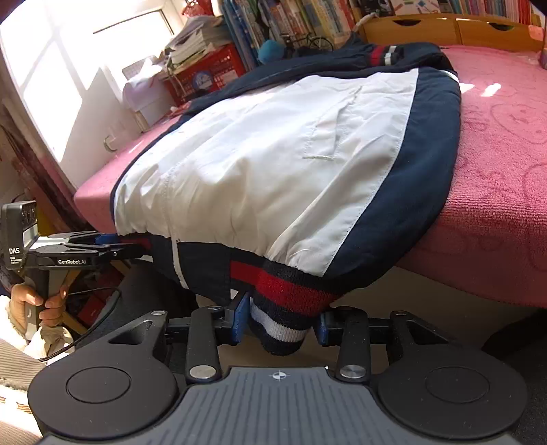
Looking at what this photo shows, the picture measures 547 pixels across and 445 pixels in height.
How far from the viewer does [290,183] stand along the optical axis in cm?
13.4

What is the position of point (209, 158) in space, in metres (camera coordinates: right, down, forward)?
(-0.055, -0.061, 0.191)

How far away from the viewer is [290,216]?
0.429 feet

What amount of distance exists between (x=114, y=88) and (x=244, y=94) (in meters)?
0.636

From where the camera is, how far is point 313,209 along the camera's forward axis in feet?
0.391

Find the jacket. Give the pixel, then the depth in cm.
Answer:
(273, 154), 14.9 cm

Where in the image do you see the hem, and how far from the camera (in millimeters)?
(283, 291), 104 millimeters

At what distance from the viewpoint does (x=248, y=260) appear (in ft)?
0.541

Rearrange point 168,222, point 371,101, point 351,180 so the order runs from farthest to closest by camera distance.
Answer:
point 168,222, point 371,101, point 351,180

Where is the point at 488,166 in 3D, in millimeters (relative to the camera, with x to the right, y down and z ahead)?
(113, -38, 101)

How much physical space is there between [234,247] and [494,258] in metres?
0.155

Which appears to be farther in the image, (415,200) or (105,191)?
(105,191)

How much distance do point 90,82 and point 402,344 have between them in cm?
99.7

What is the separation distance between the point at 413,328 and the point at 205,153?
19.3 cm

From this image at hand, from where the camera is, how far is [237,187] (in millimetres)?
154

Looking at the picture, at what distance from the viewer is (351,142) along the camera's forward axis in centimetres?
13.3

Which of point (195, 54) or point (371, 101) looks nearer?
point (371, 101)

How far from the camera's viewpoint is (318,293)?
10.4cm

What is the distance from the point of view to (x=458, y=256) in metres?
0.104
